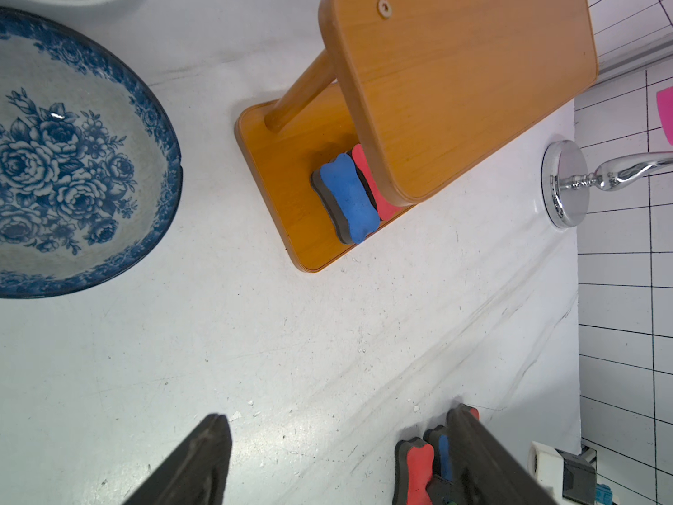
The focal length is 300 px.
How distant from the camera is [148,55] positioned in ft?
0.68

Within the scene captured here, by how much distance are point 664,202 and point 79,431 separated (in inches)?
33.86

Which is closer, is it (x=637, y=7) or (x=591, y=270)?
(x=637, y=7)

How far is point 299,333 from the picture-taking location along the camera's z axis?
0.869ft

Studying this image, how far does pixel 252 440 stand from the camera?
0.784 ft

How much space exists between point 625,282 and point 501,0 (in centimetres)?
64.4

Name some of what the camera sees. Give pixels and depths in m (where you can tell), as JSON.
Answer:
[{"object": "blue eraser", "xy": [348, 197], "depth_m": 0.260}, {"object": "red eraser", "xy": [372, 185]}, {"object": "orange-brown shelf", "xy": [463, 87], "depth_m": 0.166}, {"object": "blue floral bowl", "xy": [22, 152], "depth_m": 0.162}]

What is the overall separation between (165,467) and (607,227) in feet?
2.66

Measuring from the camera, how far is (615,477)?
60.3cm

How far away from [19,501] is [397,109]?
279 millimetres

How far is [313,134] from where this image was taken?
26.8cm

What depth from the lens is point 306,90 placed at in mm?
189

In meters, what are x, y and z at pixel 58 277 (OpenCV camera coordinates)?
(-0.135, 0.011, 0.144)

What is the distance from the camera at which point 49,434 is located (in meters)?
0.17

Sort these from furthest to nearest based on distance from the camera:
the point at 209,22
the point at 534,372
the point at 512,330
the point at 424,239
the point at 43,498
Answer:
1. the point at 534,372
2. the point at 512,330
3. the point at 424,239
4. the point at 209,22
5. the point at 43,498

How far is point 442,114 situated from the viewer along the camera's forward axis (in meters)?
0.16

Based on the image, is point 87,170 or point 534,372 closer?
point 87,170

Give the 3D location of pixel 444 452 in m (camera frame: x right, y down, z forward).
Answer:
(0.117, 0.205, 0.336)
